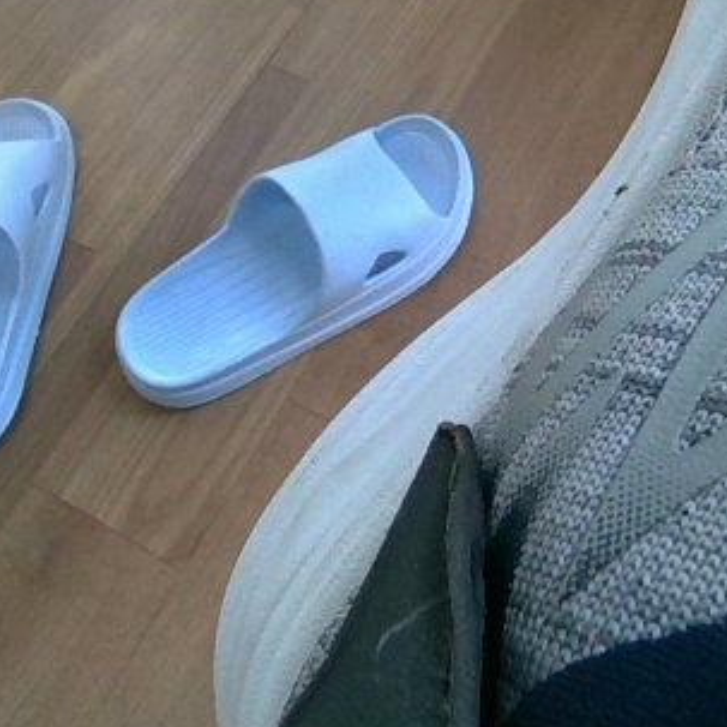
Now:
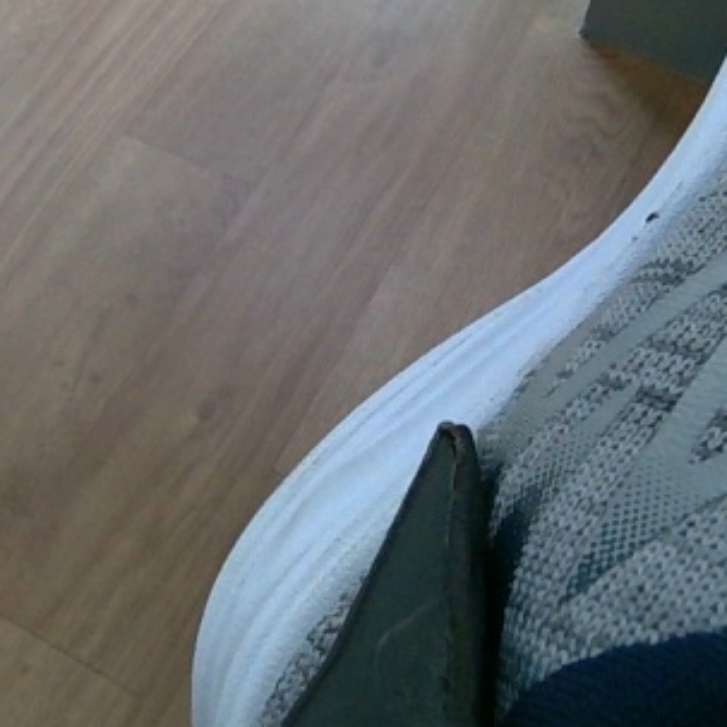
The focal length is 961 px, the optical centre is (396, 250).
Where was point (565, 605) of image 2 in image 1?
on the gripper
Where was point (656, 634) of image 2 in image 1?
on the gripper
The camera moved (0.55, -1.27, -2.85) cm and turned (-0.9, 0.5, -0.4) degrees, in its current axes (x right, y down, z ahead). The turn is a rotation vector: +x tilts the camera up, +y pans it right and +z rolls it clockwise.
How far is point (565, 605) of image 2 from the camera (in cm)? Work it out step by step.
In image 1: it moves with the camera, so can't triangulate
Estimated depth ≈ 6.9 cm
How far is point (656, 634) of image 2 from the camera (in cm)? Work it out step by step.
In image 1: it moves with the camera, so can't triangulate
Estimated depth ≈ 6.4 cm
